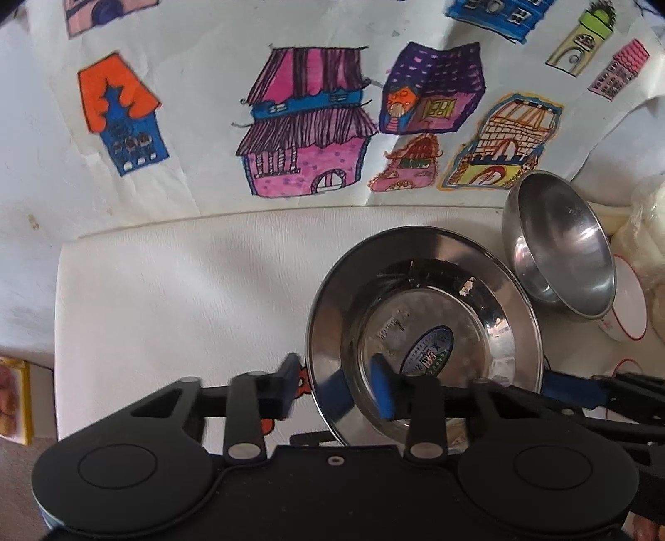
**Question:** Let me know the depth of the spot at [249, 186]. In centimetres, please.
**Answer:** 18.5 centimetres

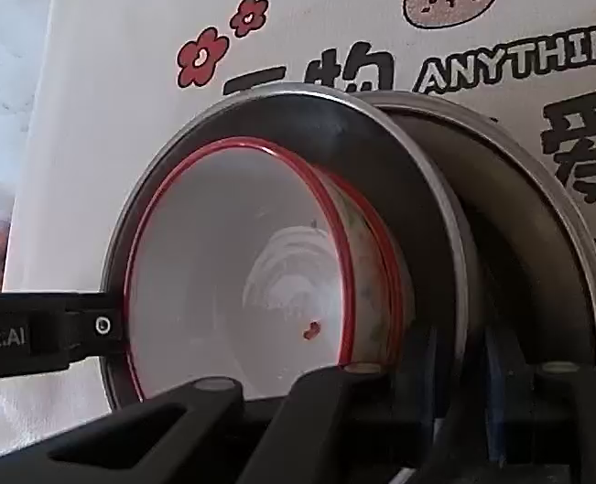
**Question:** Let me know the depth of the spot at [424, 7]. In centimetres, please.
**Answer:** 24.3 centimetres

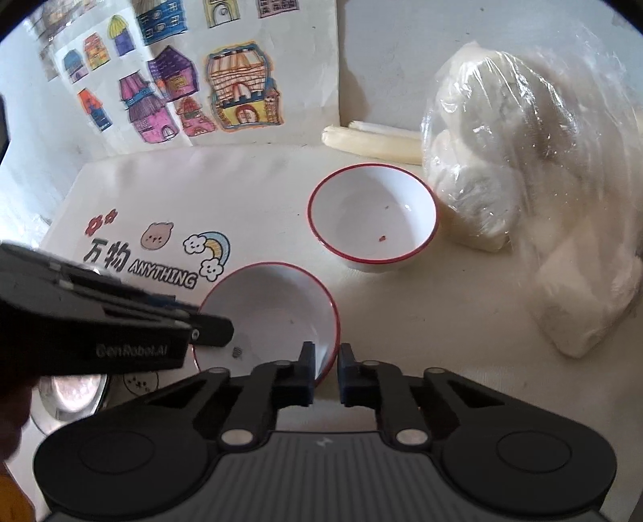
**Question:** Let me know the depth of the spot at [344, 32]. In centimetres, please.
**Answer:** 17.7 centimetres

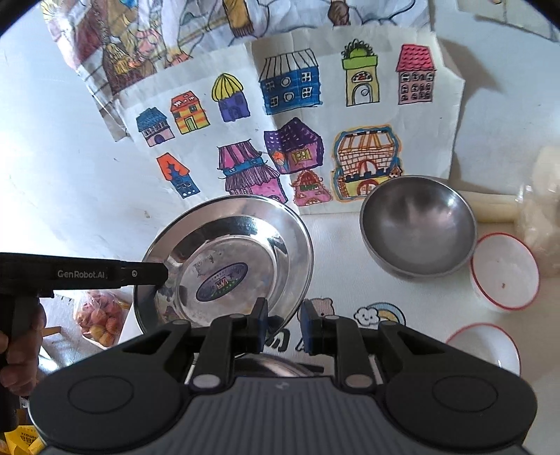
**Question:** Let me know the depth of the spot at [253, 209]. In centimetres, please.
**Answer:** 19.8 centimetres

